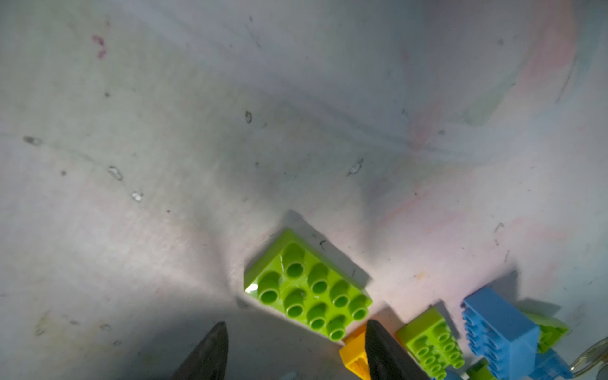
Query: Does the direction the gripper faces take it within 30 mm of the small lime green lego near (292, 280)?
Result: yes
Query: Which direction, left or right, aligns the end effector with the blue lego near (503, 334)?
Result: right
Query: Along the approach axis only, how far from the fingertips to the small lime green lego near (292, 280)?
Result: approx. 8 mm
Query: How far does the hand have to reach forward to get level with the blue lego near (503, 334)?
Result: approx. 19 mm
